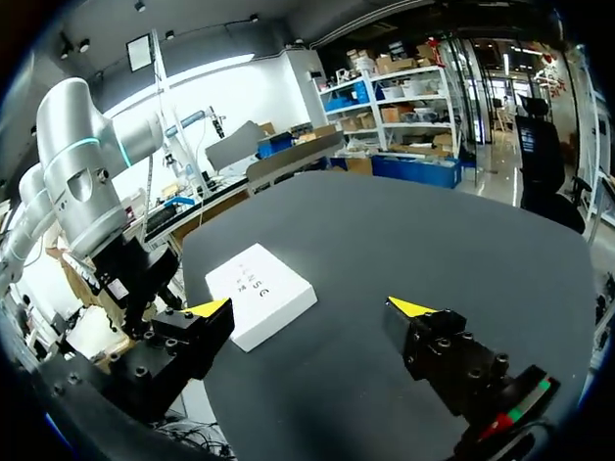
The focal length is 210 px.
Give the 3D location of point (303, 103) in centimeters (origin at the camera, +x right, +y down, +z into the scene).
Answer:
(-9.0, -235.1, 329.5)

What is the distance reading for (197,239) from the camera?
68.6 cm

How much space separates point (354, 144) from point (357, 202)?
10.098 feet

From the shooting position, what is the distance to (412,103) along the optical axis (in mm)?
2194

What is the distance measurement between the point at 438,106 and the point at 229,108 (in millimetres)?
3185

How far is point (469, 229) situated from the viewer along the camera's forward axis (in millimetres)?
316

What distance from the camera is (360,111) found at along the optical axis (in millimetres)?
3018

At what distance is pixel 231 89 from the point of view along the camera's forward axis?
108.75 inches

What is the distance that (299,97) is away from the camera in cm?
326.1

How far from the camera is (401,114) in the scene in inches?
89.03

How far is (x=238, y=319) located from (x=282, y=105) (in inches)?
156.01

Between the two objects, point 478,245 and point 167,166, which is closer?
point 478,245

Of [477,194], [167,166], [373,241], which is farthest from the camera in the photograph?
[167,166]

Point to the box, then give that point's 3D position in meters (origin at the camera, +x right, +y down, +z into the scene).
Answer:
(264, 290), at (-0.064, 0.090, 0.298)

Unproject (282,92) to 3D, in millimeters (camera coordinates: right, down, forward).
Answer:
(-483, -2614, 3259)

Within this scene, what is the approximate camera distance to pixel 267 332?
0.851ft

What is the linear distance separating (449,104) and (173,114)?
104.28 inches

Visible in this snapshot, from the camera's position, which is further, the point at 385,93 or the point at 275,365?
the point at 385,93
